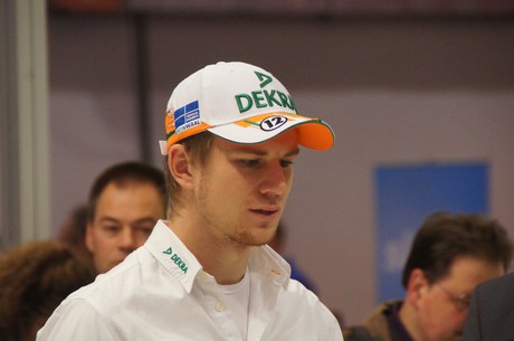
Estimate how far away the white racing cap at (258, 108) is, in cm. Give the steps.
Edges: (159, 141), (334, 137)
Real span ≈ 25.3 cm
Span in the image = sqrt((334 - 159)^2 + (141 - 137)^2) = 175 px
Focal length ≈ 4220 px
Distance = focal length * real span / span in the image = 4220 * 25.3 / 175 = 610.1 cm
